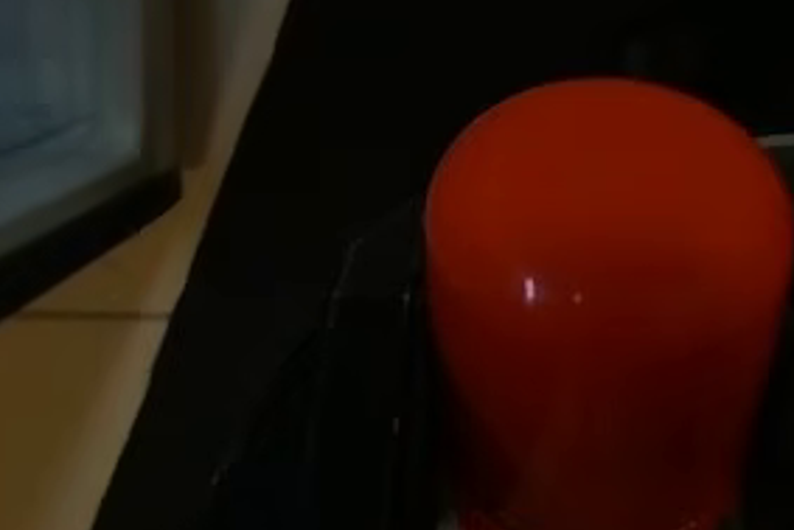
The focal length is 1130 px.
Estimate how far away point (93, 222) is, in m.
0.471
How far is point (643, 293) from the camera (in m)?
0.071
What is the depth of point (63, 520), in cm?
65.3
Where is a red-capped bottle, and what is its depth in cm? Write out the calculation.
Position in the image: (607, 222)
Opposite edges: (451, 427), (746, 428)
Size in pixels = √((746 - 451)² + (428 - 427)²) = 295 px
Actual size ≈ 2.1 cm
Depth = focal length · actual size / size in pixels = 1130 · 2.1 / 295 = 8.0 cm
